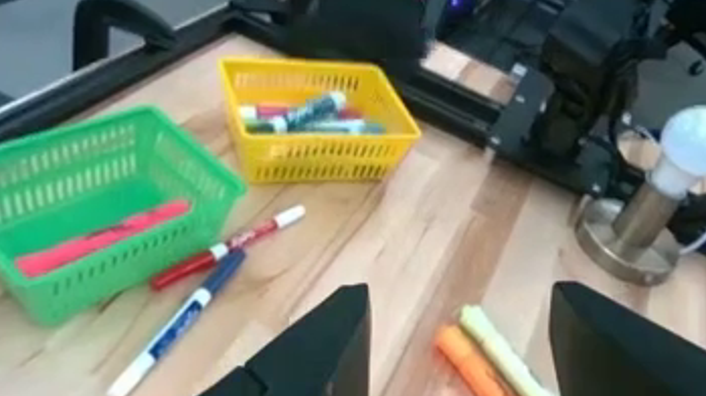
What left-right shift would put the TCP in line with the blue marker near (229, 263) (inches)? Tell me briefly.
5.2 inches left.
What forward advance puts the fingertips level with the blue marker near (229, 263) (inches)? Tell me briefly.
Still 12.3 inches.
